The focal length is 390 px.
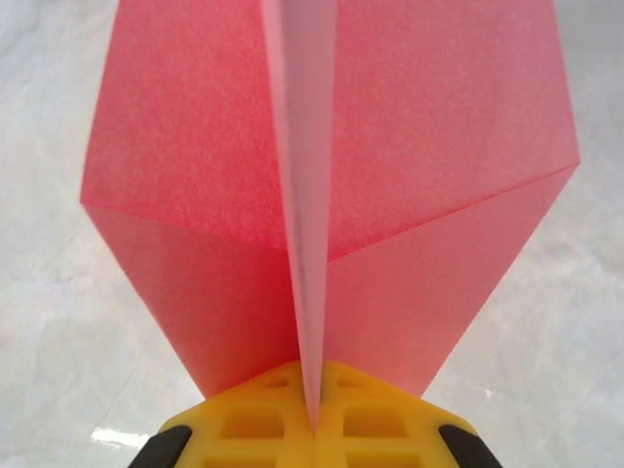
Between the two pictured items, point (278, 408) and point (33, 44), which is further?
point (33, 44)

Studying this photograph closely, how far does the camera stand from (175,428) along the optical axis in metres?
0.062

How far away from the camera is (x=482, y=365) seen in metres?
0.141

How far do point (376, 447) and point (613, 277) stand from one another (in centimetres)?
11.5

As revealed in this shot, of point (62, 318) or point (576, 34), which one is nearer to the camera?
point (576, 34)

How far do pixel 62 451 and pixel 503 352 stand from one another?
19.9 centimetres

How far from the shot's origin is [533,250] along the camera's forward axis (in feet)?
0.419

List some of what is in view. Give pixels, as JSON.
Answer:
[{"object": "paper plane", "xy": [322, 146]}]

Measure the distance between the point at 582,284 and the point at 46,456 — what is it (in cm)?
24.0

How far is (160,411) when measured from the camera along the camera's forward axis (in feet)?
0.544

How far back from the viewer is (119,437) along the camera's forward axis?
6.80 inches

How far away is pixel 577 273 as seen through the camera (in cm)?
12.8

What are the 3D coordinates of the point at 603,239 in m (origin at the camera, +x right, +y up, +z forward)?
(0.093, -0.002, 0.124)

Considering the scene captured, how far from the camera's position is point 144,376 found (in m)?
0.162

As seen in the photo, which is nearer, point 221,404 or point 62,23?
point 221,404

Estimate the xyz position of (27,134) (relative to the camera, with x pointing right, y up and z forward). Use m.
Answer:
(-0.105, 0.037, 0.141)

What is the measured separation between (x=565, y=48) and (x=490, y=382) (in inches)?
4.42

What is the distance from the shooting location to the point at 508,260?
12.4 cm
